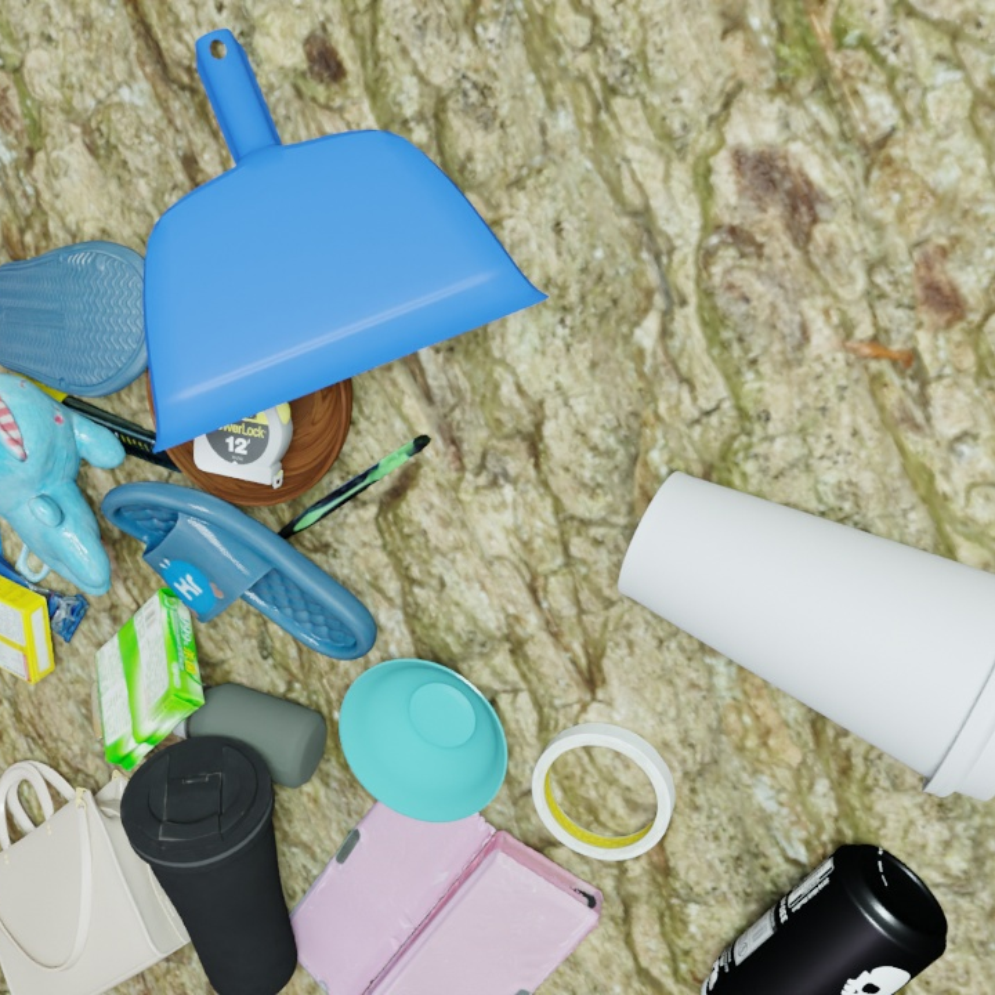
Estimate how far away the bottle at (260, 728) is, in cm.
94.2
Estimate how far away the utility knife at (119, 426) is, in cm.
94.3
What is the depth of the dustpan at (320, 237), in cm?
77.6
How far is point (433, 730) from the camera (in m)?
0.860
